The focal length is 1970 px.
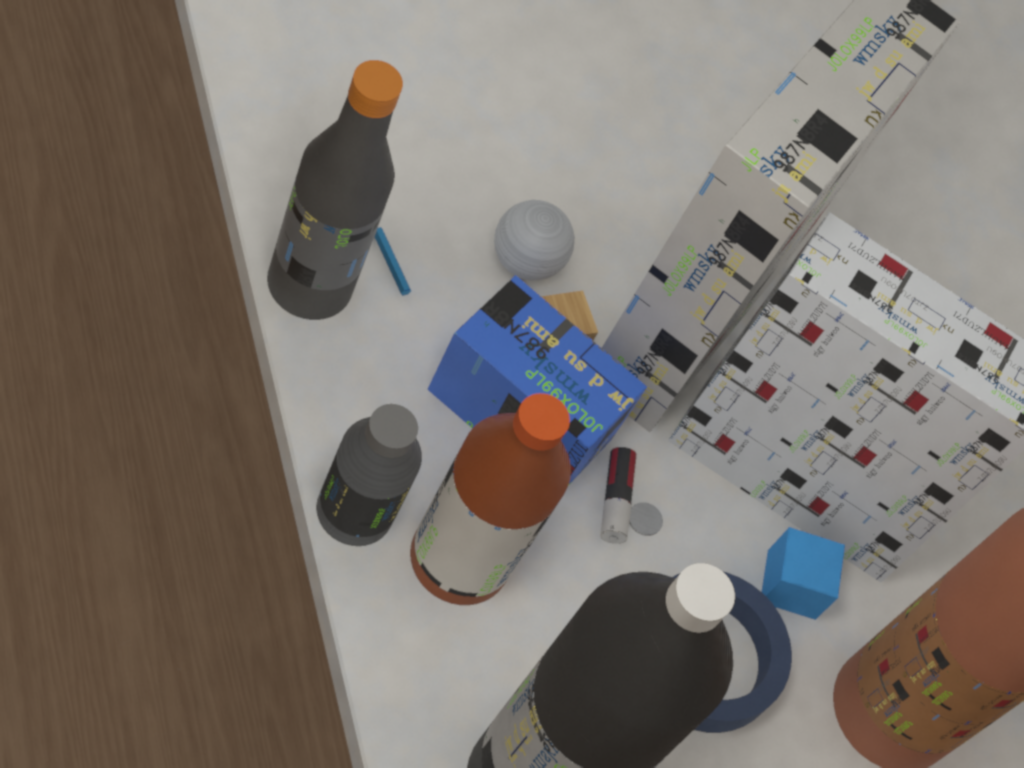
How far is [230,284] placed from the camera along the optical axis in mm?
2253

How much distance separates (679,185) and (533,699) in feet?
1.726

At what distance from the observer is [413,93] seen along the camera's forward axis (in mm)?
1458

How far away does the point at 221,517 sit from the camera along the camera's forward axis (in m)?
2.112

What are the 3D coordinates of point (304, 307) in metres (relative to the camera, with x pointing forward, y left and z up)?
(1.329, 0.140, 0.052)

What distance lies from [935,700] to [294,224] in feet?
1.639

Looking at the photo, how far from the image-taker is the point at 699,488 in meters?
1.359

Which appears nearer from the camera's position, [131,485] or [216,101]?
[216,101]

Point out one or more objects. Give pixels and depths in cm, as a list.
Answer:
- bottle (493, 502): 114.9 cm

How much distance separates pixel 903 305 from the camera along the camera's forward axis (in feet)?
3.914

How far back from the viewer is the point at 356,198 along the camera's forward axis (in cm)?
122.2

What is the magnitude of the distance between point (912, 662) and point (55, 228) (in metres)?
1.321

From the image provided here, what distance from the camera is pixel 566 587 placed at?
1.296 m

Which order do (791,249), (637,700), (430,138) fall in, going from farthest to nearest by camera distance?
(430,138), (791,249), (637,700)

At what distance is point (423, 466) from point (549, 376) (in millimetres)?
108

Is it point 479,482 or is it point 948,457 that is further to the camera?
point 948,457

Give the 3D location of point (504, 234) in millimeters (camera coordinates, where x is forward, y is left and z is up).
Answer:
(1369, 5, 104)

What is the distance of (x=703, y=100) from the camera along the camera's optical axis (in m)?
1.529
